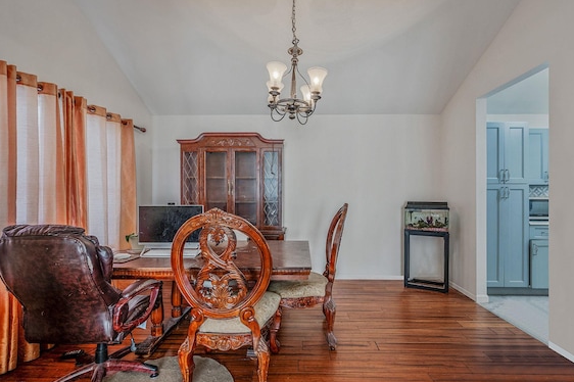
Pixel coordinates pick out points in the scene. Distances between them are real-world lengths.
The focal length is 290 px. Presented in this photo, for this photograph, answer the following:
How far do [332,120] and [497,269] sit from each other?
2600 millimetres

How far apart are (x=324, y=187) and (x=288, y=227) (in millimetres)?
707

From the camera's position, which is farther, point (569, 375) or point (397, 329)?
point (397, 329)

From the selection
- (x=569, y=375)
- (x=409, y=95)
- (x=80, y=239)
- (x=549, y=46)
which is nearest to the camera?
(x=80, y=239)

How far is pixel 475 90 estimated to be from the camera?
3.04m

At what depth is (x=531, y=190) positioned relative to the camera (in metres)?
3.42

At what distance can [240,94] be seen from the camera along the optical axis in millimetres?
3606

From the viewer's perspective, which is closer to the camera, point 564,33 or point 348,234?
point 564,33

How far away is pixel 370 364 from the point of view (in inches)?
73.9

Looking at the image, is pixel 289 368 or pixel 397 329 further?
pixel 397 329

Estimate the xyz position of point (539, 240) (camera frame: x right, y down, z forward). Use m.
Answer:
(2.79, 0.55, 3.15)

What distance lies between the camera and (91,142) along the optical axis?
2.76 meters

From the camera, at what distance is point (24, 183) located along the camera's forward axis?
6.82 feet

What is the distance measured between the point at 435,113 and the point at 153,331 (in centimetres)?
392

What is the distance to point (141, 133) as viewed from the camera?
3.77 meters

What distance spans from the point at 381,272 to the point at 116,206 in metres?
3.20

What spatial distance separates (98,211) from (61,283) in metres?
1.48

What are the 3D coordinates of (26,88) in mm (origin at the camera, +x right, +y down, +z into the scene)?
(-1799, -705, 2087)

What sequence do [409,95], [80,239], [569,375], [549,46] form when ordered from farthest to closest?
[409,95] → [549,46] → [569,375] → [80,239]

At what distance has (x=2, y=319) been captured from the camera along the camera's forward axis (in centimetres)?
185

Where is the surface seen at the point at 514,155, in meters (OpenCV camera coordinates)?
(2.57, -0.39, 3.27)

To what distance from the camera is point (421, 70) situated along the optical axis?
322 cm

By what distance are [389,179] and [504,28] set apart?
6.12 feet
